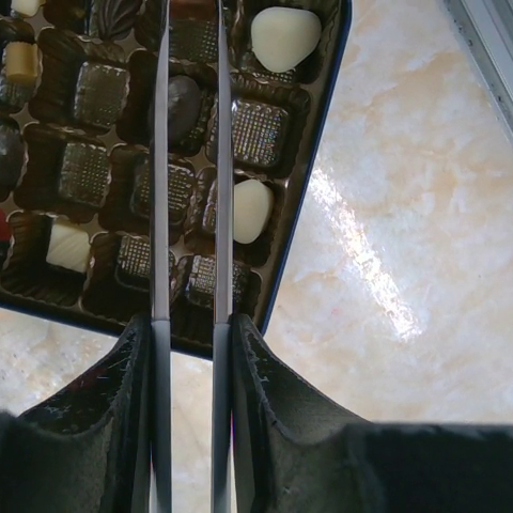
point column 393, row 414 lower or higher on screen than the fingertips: Lower
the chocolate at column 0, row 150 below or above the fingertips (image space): Above
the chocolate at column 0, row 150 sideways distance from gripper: Left 10.7 centimeters
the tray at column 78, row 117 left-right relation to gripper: Left
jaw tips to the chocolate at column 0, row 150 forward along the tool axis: 12.2 centimeters
